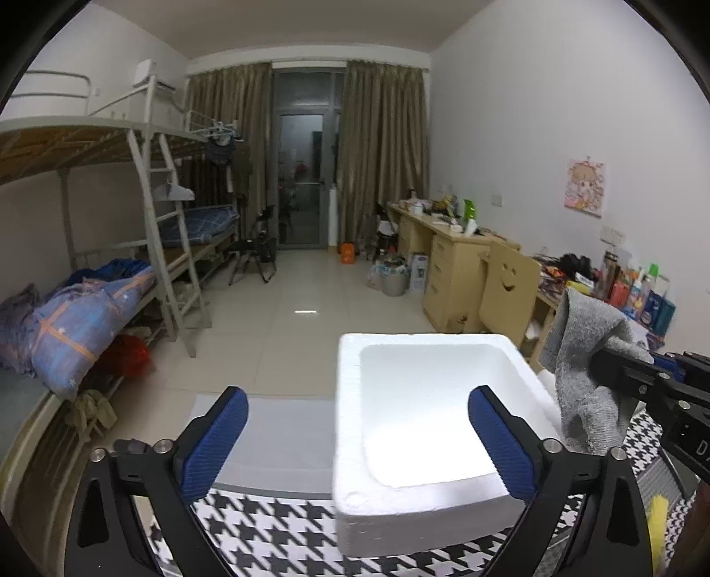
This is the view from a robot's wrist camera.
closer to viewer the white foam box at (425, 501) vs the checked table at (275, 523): The white foam box
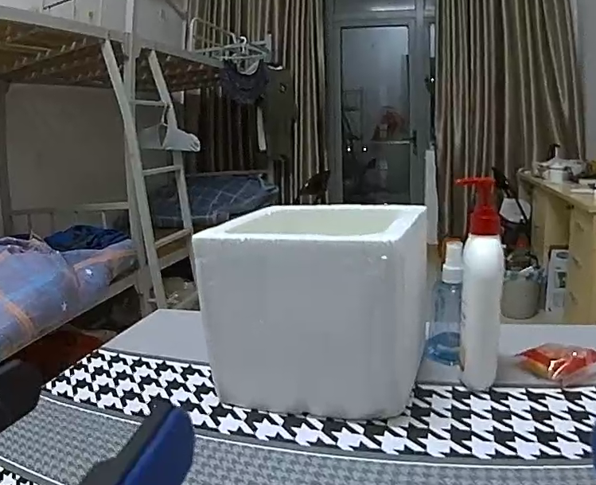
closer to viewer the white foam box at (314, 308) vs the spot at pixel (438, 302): The white foam box at (314, 308)
